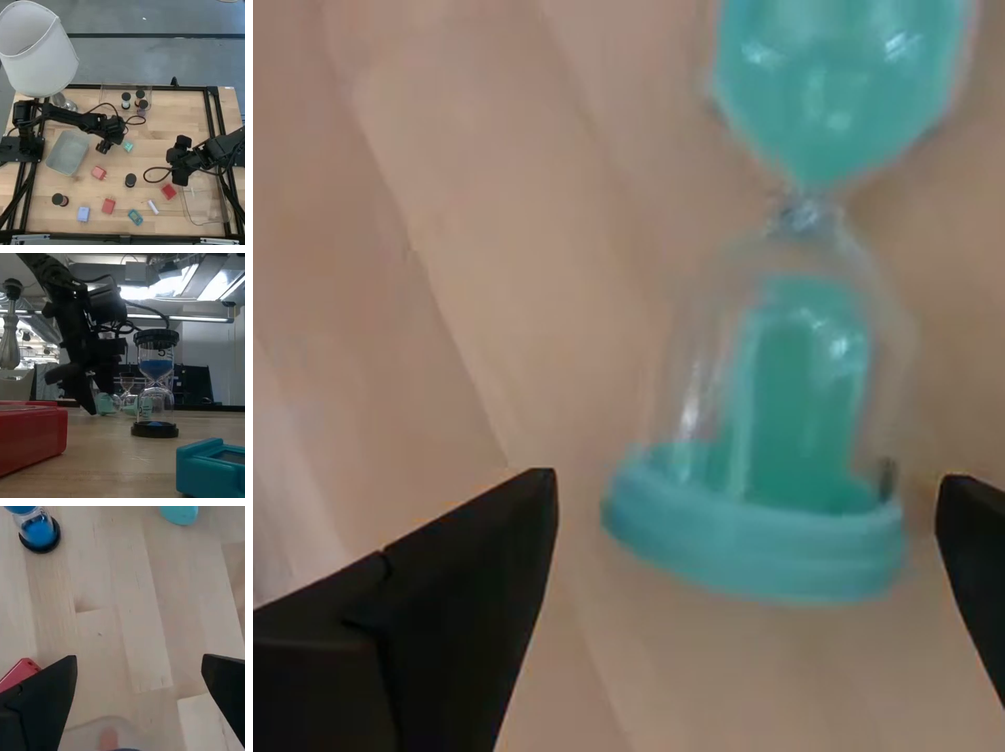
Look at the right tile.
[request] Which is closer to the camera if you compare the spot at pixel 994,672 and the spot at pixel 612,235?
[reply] the spot at pixel 994,672
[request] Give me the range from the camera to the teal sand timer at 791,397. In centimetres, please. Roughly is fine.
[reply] approx. 10 centimeters
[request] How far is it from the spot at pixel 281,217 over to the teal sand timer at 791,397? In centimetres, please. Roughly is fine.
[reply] approx. 12 centimeters
